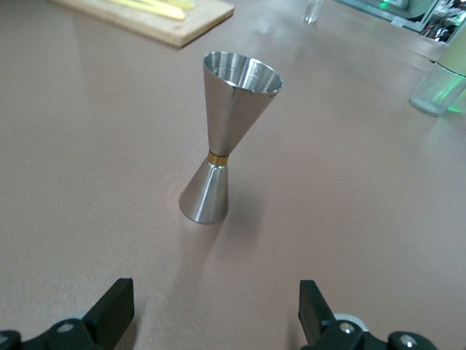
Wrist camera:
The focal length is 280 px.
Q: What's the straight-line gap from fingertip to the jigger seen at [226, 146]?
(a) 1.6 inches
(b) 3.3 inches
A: b
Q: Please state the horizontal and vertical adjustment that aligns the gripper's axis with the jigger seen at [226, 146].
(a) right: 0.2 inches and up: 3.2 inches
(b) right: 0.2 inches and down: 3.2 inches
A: a
